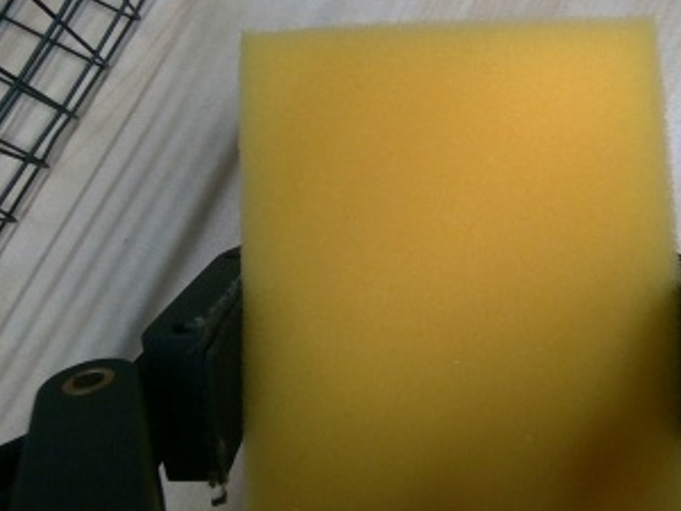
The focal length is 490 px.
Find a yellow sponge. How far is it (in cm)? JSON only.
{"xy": [457, 273], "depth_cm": 7.5}
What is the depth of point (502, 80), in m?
0.08
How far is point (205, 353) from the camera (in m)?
0.07
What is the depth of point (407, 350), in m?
0.07
